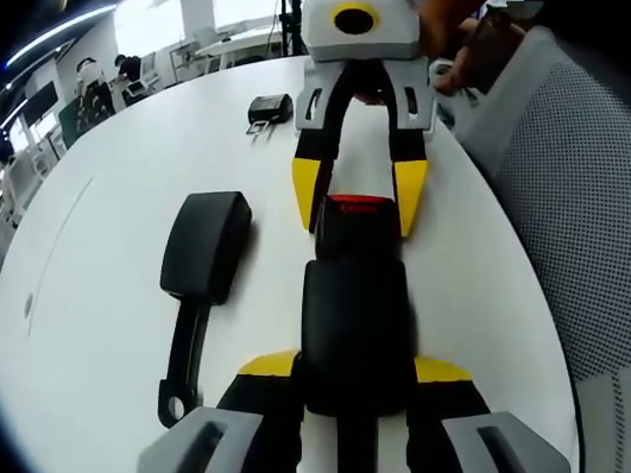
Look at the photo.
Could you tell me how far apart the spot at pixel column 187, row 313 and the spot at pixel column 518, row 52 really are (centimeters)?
Roughly 36.7cm in a straight line.
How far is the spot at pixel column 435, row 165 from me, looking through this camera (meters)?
Its depth is about 0.207m.
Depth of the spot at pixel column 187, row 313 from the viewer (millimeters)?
About 137mm.
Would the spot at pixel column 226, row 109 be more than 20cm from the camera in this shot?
Yes.
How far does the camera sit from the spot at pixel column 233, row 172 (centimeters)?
Looks like 22.8cm.
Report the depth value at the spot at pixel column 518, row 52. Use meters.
Looks like 0.140m.
